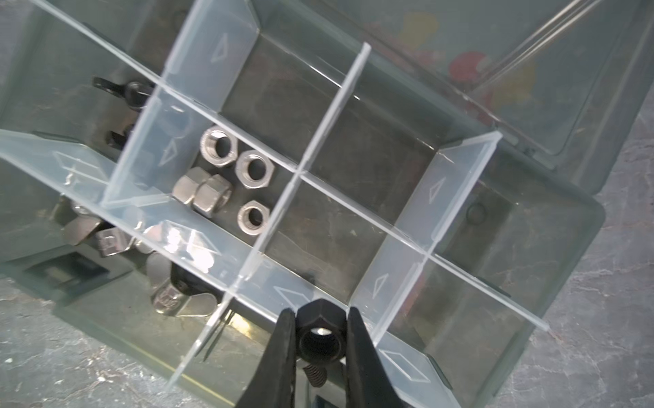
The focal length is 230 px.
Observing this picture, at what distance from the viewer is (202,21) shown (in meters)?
0.107

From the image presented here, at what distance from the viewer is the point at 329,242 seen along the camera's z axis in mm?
168

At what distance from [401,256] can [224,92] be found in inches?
5.86

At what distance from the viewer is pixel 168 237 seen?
0.394ft

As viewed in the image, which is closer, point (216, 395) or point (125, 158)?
point (125, 158)

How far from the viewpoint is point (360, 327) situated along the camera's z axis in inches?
3.21

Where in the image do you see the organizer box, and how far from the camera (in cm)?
[552, 225], 13.9 cm

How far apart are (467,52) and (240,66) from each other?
0.156 meters

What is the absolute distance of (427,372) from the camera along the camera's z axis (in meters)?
0.150

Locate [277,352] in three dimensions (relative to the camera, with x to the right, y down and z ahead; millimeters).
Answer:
(-14, 45, 71)

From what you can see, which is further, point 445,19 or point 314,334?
point 445,19

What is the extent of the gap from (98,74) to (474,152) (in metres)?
0.246

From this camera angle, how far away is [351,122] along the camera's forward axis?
159 millimetres

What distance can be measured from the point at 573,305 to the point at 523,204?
0.085 meters

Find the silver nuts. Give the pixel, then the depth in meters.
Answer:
(244,176), 0.153 meters

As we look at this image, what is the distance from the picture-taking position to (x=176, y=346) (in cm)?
14.1

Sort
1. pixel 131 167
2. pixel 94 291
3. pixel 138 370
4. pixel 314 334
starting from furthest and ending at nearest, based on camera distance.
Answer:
pixel 138 370 > pixel 94 291 > pixel 131 167 > pixel 314 334

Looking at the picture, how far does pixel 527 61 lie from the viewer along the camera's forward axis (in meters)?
0.158

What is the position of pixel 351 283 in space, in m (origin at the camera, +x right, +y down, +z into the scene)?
(0.022, 0.059, 0.169)
